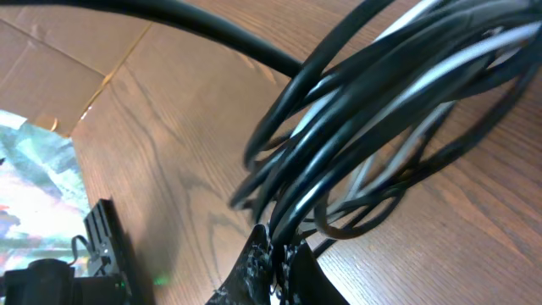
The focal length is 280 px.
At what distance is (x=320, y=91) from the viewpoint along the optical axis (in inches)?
3.42

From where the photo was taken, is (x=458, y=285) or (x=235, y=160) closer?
(x=458, y=285)

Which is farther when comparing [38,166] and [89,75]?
[38,166]

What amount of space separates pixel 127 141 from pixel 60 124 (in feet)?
1.08

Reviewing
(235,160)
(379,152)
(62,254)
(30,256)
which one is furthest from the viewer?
(62,254)

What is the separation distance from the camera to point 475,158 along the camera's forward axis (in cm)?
26.3

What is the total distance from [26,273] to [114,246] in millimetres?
156

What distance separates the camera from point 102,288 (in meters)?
0.40

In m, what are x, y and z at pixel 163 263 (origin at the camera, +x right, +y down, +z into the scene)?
(-0.164, 0.176, 0.428)

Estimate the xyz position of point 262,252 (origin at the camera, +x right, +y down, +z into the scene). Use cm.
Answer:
(-0.1, 2.6, 7.1)

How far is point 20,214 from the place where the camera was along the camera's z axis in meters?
0.86

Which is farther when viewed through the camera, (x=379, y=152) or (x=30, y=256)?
(x=30, y=256)

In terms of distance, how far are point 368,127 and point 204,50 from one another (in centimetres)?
55.1

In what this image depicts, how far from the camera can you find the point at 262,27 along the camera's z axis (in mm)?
496

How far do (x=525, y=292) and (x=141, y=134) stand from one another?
619 millimetres

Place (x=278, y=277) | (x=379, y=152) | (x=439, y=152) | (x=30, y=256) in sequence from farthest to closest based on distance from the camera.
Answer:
(x=30, y=256) → (x=379, y=152) → (x=439, y=152) → (x=278, y=277)

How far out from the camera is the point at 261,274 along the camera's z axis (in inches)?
2.43

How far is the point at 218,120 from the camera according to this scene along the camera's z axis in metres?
0.47

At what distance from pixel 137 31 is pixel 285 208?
82.7 cm

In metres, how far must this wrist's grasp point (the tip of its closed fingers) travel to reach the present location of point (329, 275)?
0.23

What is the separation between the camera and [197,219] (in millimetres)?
422

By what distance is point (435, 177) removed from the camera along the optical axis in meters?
0.28

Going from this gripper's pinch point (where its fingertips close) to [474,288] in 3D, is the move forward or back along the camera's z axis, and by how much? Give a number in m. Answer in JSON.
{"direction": "forward", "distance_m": 0.138}

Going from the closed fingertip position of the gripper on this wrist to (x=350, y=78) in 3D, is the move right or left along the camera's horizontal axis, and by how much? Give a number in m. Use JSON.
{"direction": "right", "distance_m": 0.025}

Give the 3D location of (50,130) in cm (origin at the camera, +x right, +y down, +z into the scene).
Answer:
(-61.4, -5.7, 76.6)

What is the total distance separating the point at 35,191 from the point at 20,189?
0.03 meters

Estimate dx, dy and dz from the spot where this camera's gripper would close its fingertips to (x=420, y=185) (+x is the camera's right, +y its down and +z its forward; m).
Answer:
(0.156, 0.001, 0.186)
